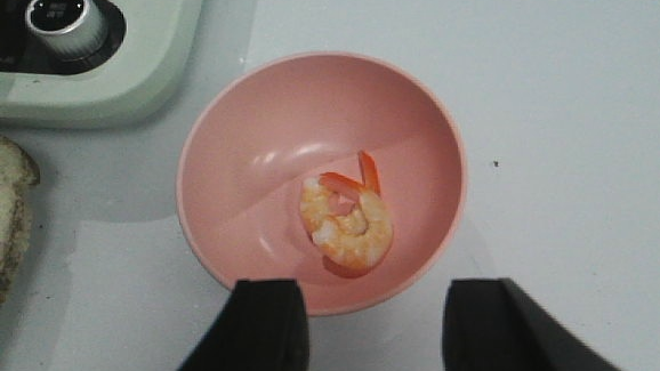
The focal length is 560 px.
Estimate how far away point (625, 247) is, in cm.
30.5
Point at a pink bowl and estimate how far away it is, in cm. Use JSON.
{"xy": [292, 121], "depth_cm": 31.3}
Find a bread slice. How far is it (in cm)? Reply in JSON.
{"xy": [18, 169], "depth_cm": 29.3}
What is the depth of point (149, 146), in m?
0.34
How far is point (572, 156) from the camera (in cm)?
32.9
